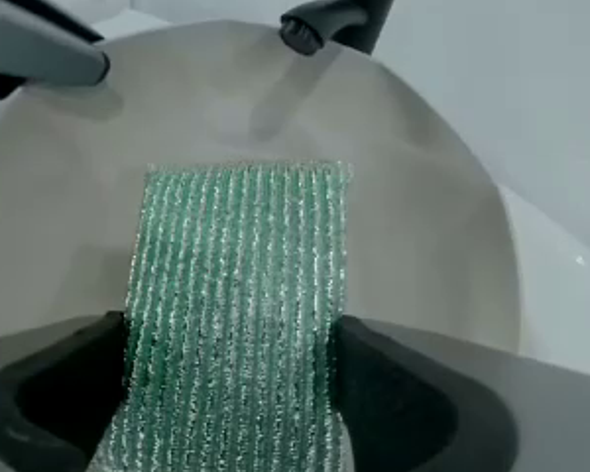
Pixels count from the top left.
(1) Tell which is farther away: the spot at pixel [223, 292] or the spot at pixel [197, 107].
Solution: spot at pixel [197, 107]
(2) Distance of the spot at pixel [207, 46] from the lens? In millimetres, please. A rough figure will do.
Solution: 178
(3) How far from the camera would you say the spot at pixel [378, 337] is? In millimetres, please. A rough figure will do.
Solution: 78
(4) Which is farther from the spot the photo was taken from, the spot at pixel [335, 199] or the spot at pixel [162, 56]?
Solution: spot at pixel [162, 56]
